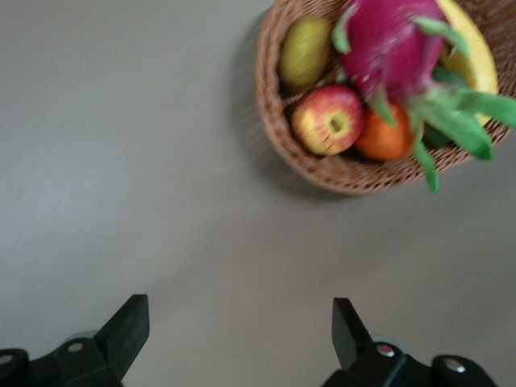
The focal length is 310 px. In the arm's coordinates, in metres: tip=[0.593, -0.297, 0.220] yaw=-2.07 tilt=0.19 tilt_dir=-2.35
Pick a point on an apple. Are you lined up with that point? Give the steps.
Apple: at (326, 121)
Spot straight below the gripper: (218, 223)
Offset right in the image ≈ 0.107 m
Offset up in the image ≈ 0.114 m
Image right, in the arm's axes = (cos(yaw), sin(yaw)) = (cos(-2.07), sin(-2.07)) = (-0.479, -0.878)
Image up, in the arm's axes = (-sin(yaw), cos(yaw)) = (0.878, -0.479)
Move = offset right × image right + offset up × image up = 0.107 × (-0.479, -0.878) + 0.114 × (0.878, -0.479) = (0.049, -0.149) m
Goal = tip + move = (0.593, -0.297) + (0.049, -0.149) = (0.642, -0.446) m
Distance to move = √(0.049² + (-0.149)²) = 0.157 m
Lined up (within 0.02 m)? 0.157 ≥ 0.02, so no
